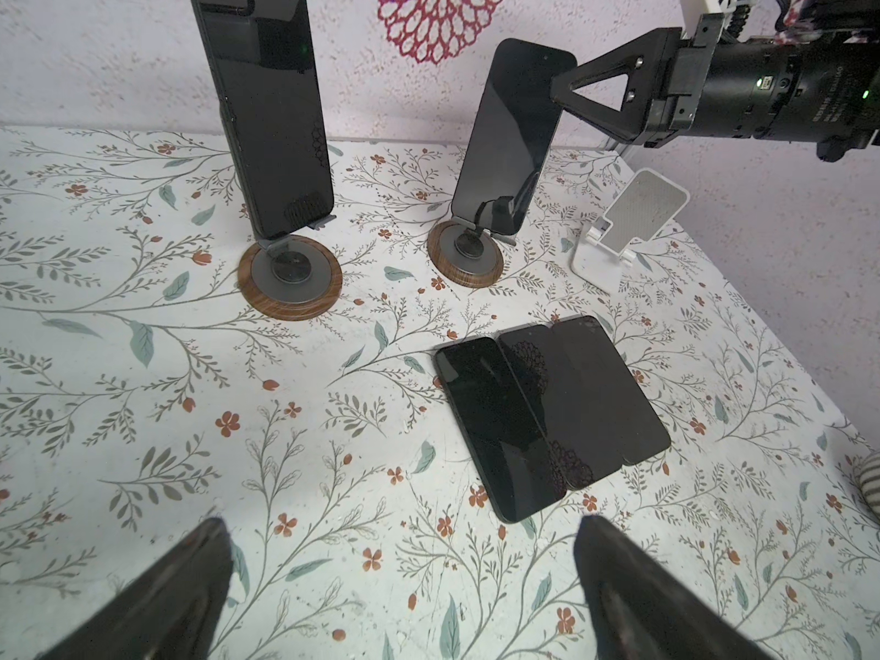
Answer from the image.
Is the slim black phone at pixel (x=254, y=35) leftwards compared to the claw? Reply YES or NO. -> YES.
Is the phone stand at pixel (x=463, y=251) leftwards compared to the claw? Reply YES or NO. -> NO.
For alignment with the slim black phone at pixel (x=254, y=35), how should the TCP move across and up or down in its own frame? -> 8.8 cm to the left; 13.5 cm up.
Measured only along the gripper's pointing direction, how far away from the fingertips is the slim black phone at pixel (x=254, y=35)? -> 21.1 cm.
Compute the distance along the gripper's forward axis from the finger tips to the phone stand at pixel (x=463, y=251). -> 34.7 cm.
